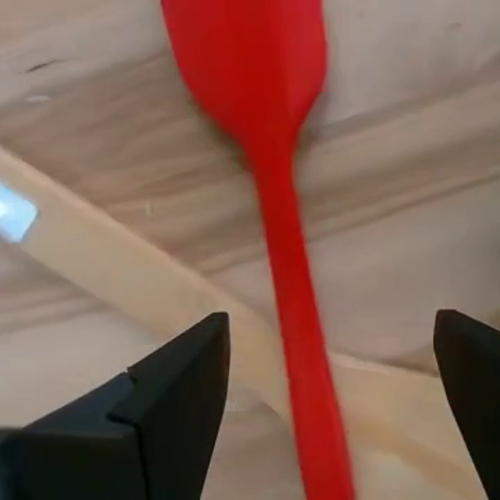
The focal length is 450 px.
To line up with the red utensil located at (267, 165), the gripper must shift left.
Measured from the camera, the red utensil located at (267, 165) is 5 in away.
